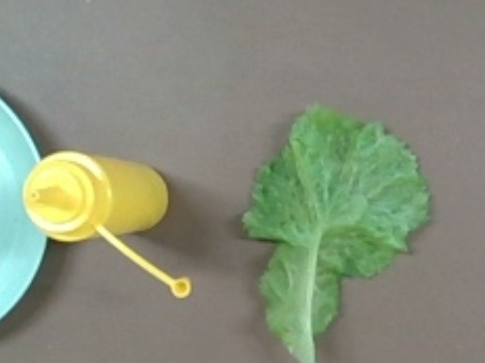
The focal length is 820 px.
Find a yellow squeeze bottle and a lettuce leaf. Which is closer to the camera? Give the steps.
Yellow squeeze bottle: pixel (78, 194), depth ≈ 41.9 cm
Lettuce leaf: pixel (341, 198), depth ≈ 55.1 cm
Depths: 41.9 < 55.1
Answer: yellow squeeze bottle
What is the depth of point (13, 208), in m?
0.563
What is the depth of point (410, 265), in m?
0.574
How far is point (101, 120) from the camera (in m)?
0.568
